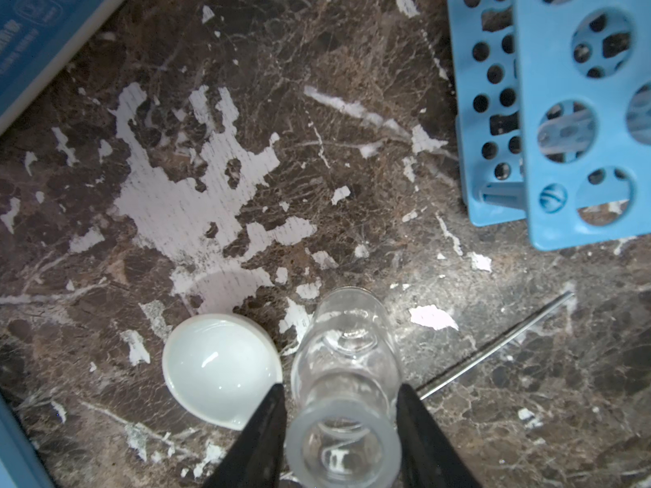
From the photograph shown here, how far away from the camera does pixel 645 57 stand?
0.226ft

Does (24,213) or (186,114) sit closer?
(186,114)

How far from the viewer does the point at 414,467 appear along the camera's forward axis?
0.07 m

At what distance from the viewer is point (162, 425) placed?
190mm

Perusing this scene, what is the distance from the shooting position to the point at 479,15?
4.39 inches

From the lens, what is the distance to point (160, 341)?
17.8cm

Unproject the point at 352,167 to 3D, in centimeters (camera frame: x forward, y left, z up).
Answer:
(14.1, -1.4, 3.7)

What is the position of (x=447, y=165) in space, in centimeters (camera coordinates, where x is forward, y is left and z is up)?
(13.4, -6.1, 3.7)

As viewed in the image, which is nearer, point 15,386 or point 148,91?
point 148,91

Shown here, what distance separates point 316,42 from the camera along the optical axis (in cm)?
13.1

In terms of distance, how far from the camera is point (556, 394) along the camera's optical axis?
0.15 m

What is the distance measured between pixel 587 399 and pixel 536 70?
173 mm

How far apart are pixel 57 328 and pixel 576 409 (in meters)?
0.32

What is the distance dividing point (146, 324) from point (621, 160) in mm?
231

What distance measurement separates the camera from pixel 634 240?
0.423 feet

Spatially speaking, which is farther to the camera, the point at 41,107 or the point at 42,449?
the point at 42,449

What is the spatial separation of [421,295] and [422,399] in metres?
0.06
